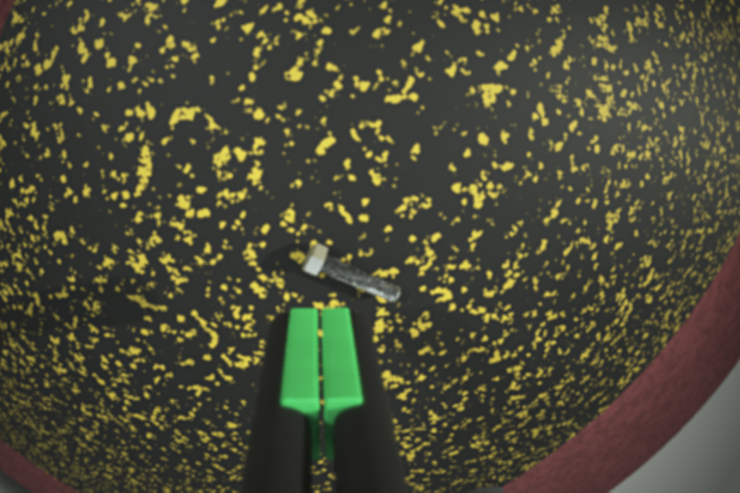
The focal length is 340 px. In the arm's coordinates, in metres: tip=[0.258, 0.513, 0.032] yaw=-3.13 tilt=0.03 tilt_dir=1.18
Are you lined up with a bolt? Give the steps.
Bolt: pixel (348, 273)
Going straight down, the gripper lands at: (320, 269)
Offset right in the image ≈ 0.012 m
Offset up in the image ≈ -0.002 m
Image right, in the arm's axes = (cos(yaw), sin(yaw)) = (cos(-3.13), sin(-3.13)) = (-1.000, -0.012)
Image up, in the arm's axes = (-sin(yaw), cos(yaw)) = (0.012, -1.000)
Move = offset right * image right + offset up * image up = 0.012 * (-1.000, -0.012) + (-0.002) * (0.012, -1.000) = (-0.012, 0.002) m
Goal = tip + move = (0.258, 0.513) + (-0.012, 0.002) = (0.246, 0.515) m
Length of the move = sqrt((-0.012)^2 + 0.002^2) = 0.012 m
Lined up (within 0.02 m)? 0.012 < 0.02, so yes
